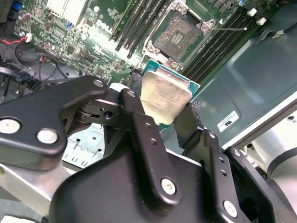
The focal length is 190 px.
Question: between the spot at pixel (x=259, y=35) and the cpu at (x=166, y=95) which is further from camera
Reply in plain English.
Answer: Looking at the spot at pixel (x=259, y=35) and the cpu at (x=166, y=95), the one further back is the spot at pixel (x=259, y=35).

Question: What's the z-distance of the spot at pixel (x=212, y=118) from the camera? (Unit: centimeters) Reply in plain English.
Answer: The estimated depth of the spot at pixel (x=212, y=118) from the camera is 26.8 centimeters.

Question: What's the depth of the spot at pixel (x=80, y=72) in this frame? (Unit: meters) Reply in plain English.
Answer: The range from the camera to the spot at pixel (x=80, y=72) is 0.315 meters.

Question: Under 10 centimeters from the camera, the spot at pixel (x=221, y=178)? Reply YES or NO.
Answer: YES

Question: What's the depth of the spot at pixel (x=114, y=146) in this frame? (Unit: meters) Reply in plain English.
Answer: The spot at pixel (x=114, y=146) has a depth from the camera of 0.096 meters.

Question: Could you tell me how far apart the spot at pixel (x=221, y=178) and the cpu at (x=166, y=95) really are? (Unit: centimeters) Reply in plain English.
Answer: Straight-line distance, the spot at pixel (x=221, y=178) to the cpu at (x=166, y=95): 7.8 centimeters.

